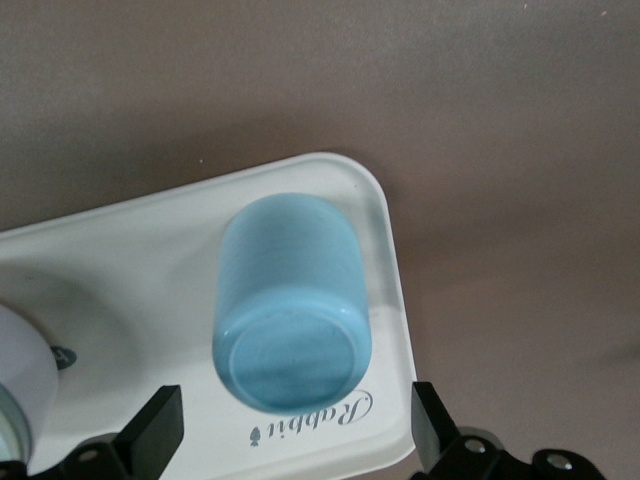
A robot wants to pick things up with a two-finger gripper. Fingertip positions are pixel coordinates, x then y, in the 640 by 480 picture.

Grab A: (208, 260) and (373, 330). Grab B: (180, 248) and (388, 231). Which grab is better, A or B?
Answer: A

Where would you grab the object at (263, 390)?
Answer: [[191, 308], [386, 292]]

